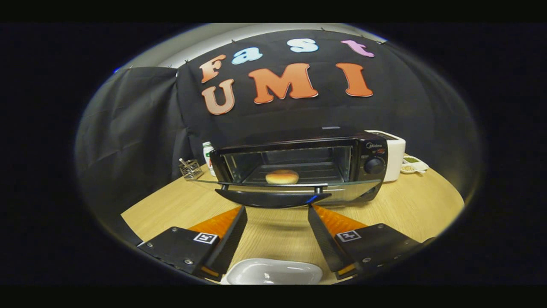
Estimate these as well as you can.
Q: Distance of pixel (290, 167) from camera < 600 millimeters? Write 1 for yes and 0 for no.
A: 1
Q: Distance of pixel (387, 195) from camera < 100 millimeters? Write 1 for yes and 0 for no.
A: 0
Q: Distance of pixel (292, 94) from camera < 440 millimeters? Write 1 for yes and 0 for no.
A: 0
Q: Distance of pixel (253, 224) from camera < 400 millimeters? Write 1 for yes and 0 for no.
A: 1
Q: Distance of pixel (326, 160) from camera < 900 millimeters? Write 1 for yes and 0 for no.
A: 1
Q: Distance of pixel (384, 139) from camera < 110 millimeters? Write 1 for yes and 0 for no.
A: 0
